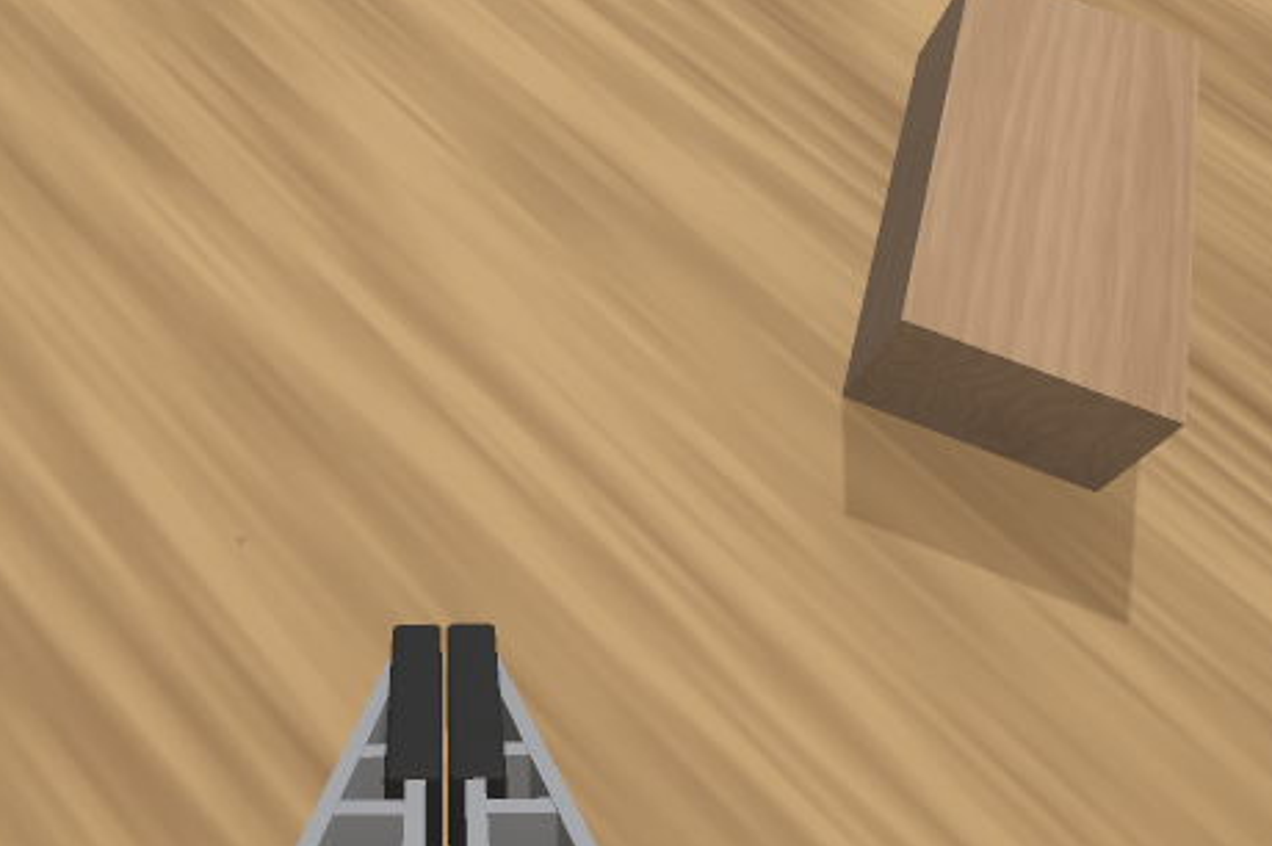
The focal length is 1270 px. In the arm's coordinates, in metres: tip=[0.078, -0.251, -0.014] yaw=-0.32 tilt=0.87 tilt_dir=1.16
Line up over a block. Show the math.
Block: pixel (1038, 236)
Where the gripper would land if it went straight down: (429, 707)
Offset right in the image ~ 0.102 m
Offset up in the image ~ 0.072 m
Image right, in the arm's axes = (cos(yaw), sin(yaw)) = (cos(-0.32), sin(-0.32)) = (0.949, -0.315)
Image up, in the arm's axes = (-sin(yaw), cos(yaw)) = (0.315, 0.949)
Move = offset right * image right + offset up * image up = 0.102 * (0.949, -0.315) + 0.072 * (0.315, 0.949) = (0.119, 0.036) m
New position = tip + move = (0.078, -0.251) + (0.119, 0.036) = (0.197, -0.215) m
Distance to move = sqrt(0.119**2 + 0.036**2) = 0.124 m
Lined up already (within 0.02 m)? 0.124 >= 0.02, so no
